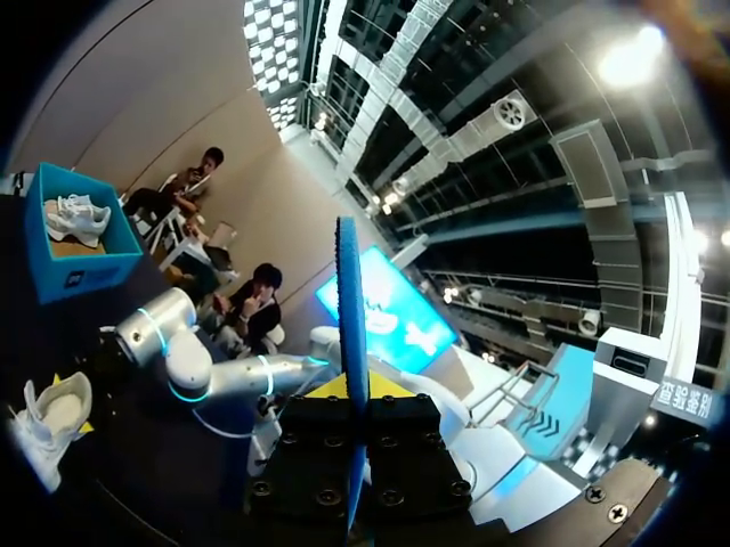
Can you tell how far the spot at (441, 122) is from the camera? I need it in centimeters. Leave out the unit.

372

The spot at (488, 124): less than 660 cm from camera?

yes

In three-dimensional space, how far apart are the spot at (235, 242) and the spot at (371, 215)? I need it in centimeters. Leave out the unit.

616

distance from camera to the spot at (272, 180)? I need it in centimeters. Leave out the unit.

214

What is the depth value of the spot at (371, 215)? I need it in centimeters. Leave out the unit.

774

